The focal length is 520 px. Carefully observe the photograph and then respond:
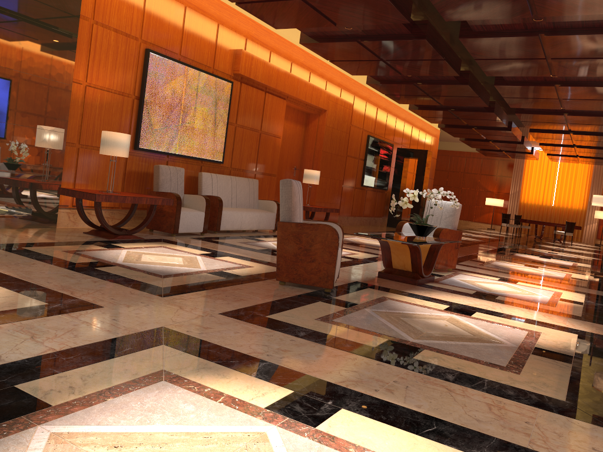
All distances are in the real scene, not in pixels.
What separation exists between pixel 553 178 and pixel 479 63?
18.2m

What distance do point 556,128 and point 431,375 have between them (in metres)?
12.8

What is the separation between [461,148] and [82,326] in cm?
2594

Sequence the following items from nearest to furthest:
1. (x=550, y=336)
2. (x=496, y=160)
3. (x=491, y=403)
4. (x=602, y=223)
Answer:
1. (x=491, y=403)
2. (x=550, y=336)
3. (x=602, y=223)
4. (x=496, y=160)

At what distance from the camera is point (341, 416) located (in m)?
2.12

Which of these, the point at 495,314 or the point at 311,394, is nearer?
the point at 311,394

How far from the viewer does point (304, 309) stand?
3885mm

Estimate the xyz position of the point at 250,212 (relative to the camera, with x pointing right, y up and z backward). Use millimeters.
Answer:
(-868, -130, -8895)

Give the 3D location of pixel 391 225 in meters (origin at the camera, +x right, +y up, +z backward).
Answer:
(2.81, -0.62, -16.31)

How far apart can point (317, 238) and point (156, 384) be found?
2.56m

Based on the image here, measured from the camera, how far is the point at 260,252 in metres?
6.74

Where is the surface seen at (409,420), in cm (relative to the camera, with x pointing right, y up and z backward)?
(45, -90, -217)

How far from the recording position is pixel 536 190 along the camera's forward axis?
24.8 metres

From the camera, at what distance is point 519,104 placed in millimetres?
11339

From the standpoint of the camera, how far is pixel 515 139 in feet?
54.7

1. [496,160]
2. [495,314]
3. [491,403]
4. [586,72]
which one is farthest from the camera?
[496,160]

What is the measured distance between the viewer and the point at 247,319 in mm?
3409

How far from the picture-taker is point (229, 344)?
2.86 m

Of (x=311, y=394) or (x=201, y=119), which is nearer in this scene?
(x=311, y=394)

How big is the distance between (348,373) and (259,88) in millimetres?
8043

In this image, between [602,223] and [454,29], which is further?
[602,223]

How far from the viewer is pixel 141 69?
744 cm

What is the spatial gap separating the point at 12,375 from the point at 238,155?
7.70 metres
